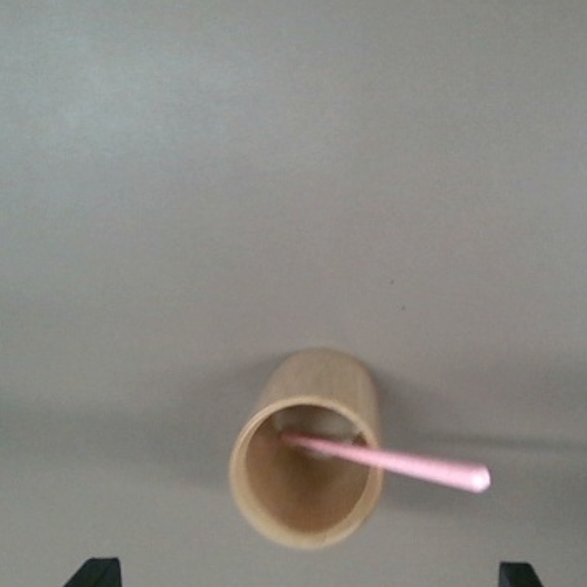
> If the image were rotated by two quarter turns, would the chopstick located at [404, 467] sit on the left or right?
left
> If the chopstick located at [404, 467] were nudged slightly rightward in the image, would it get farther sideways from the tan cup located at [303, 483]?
yes
